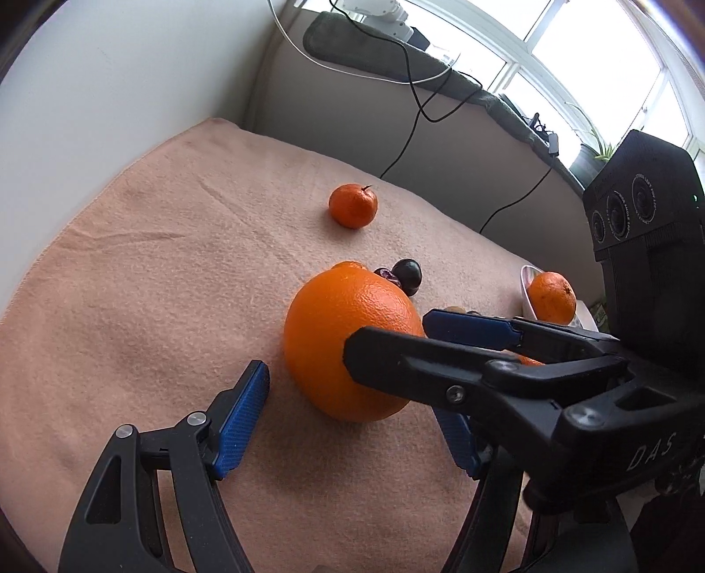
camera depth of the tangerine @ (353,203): 21 cm
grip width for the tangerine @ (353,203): 4 cm
